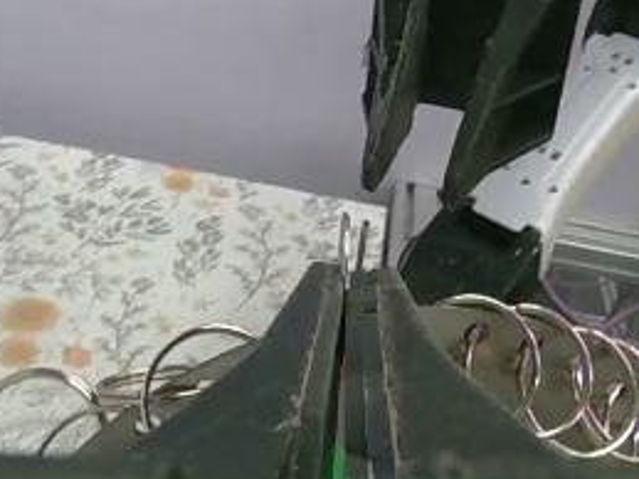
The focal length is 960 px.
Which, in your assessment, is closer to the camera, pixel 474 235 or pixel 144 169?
pixel 474 235

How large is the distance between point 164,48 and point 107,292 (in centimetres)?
27.1

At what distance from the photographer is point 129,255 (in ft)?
2.51

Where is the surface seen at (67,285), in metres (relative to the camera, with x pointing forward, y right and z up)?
(0.719, -0.185, -0.033)

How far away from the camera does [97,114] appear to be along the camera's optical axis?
92.8 centimetres

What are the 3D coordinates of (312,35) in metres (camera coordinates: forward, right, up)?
(0.863, -0.006, 0.185)

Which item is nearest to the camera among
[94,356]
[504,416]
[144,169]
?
[504,416]

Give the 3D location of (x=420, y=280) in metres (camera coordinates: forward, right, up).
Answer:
(0.580, 0.061, -0.024)

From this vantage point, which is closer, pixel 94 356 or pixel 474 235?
pixel 474 235

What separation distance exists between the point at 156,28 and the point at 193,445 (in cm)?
83.4

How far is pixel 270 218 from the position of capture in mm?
842

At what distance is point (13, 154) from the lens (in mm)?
867

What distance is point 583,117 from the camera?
0.62 m

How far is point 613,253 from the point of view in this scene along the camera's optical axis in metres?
0.89

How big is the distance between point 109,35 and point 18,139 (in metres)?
0.13

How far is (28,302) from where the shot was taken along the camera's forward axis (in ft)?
2.28

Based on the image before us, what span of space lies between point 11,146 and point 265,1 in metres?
0.27

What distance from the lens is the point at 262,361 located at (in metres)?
0.10

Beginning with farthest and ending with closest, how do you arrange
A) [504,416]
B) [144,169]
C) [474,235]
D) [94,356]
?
[144,169] > [94,356] > [474,235] > [504,416]

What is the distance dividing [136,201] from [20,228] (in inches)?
4.03

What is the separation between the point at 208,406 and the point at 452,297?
1.569 ft

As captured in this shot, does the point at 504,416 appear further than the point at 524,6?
No

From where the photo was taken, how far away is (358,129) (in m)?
0.91
